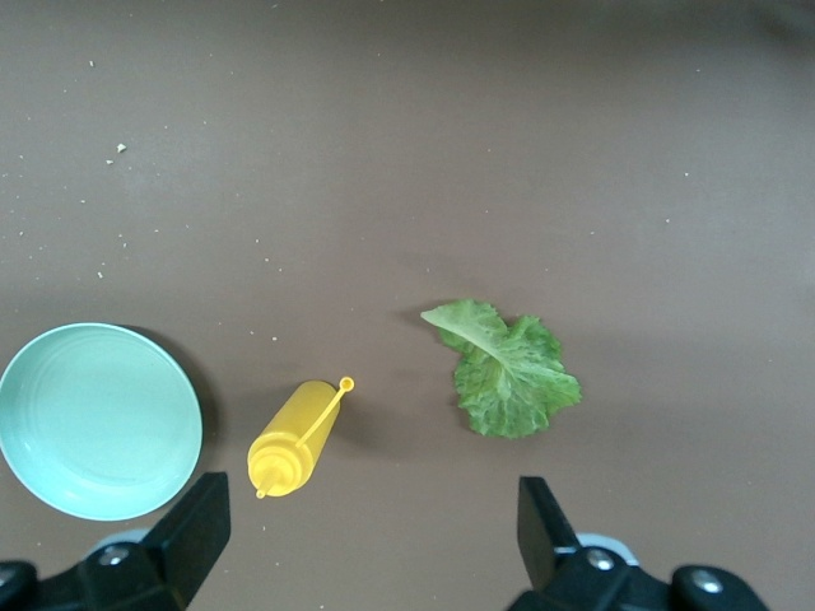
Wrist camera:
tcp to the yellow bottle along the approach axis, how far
17.3 cm from the fingertips.
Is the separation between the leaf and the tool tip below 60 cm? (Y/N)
Y
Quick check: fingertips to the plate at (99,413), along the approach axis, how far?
I'd say 32.0 cm.
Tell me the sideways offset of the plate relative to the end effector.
29.7 cm left to line up with the plate.
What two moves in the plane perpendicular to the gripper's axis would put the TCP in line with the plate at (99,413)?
Move the gripper 29.7 cm left and 8.3 cm down.
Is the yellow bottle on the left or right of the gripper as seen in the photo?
That's left.
